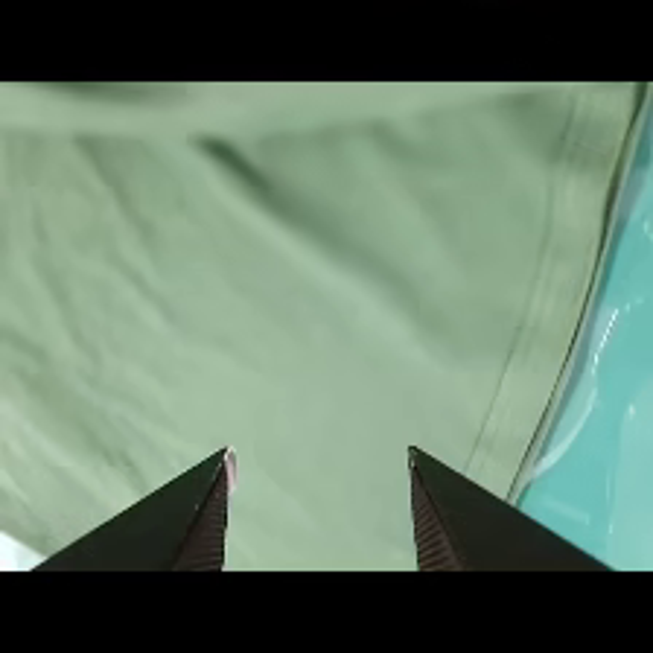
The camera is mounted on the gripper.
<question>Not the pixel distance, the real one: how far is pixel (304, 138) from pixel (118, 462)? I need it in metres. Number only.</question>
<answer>0.230</answer>
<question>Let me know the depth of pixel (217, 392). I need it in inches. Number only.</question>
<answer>14.8</answer>
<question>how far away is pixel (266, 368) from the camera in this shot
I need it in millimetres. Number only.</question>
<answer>358</answer>
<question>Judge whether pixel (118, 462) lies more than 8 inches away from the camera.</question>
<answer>yep</answer>
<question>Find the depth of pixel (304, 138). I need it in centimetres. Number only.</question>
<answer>31.0</answer>
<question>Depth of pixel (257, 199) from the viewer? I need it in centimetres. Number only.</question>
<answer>32.8</answer>
